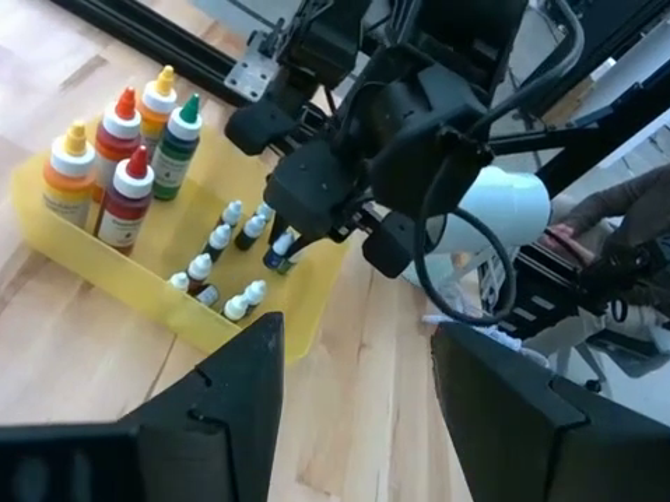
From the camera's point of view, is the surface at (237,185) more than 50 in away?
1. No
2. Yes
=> 1
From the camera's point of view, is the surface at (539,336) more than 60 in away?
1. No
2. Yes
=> 1
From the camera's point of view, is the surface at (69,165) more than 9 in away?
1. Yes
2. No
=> 1
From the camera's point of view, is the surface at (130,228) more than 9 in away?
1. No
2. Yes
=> 2
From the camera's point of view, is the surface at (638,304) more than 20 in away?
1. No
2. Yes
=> 2
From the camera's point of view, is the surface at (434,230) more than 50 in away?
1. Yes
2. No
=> 2
